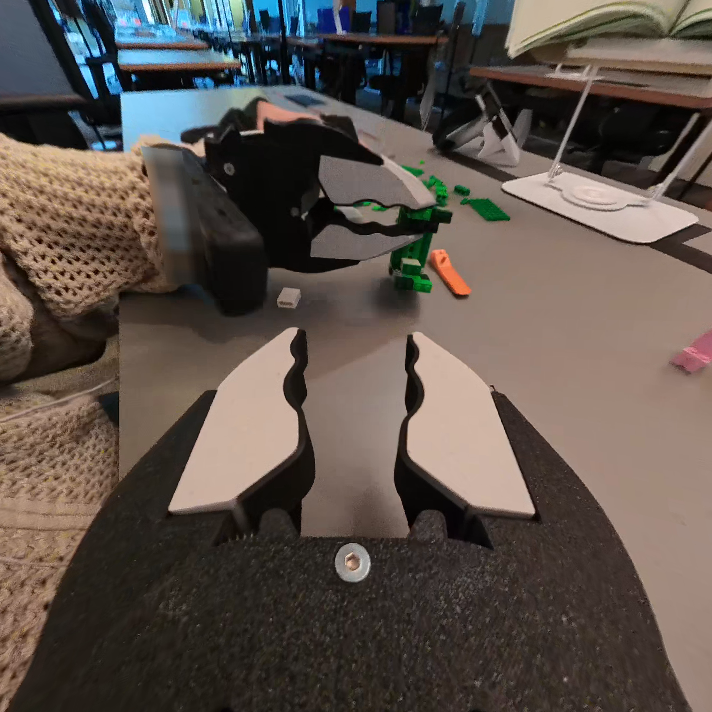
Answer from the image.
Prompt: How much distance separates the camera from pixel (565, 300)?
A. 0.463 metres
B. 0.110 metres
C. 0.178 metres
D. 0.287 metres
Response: D.

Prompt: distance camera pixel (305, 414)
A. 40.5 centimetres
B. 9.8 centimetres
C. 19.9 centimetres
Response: C.

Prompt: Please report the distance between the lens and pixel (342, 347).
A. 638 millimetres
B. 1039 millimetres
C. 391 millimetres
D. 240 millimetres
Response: D.

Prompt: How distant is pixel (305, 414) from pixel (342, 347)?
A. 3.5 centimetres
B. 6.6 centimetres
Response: B.

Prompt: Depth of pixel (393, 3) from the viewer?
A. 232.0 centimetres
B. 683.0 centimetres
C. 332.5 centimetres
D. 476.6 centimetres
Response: C.

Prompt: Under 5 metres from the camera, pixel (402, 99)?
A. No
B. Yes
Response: B.

